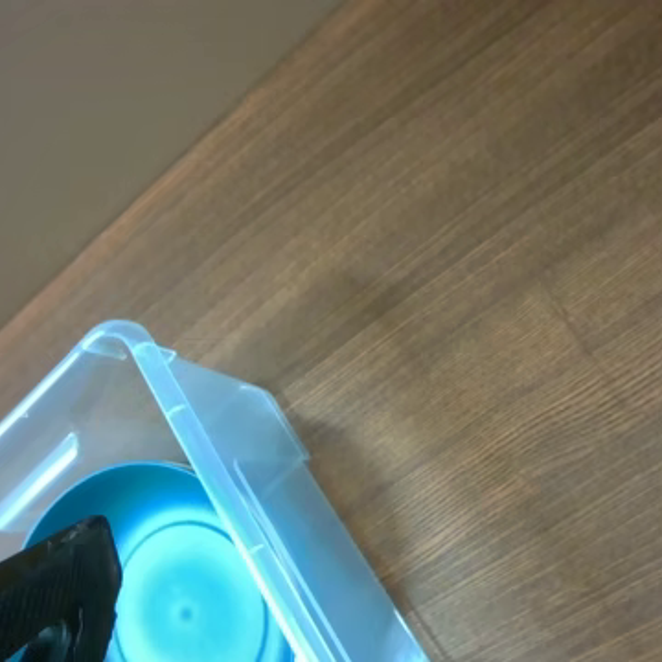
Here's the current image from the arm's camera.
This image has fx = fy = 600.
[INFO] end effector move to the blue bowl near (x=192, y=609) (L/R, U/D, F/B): 14.5 centimeters to the left, 24.9 centimeters down and 19.7 centimeters forward
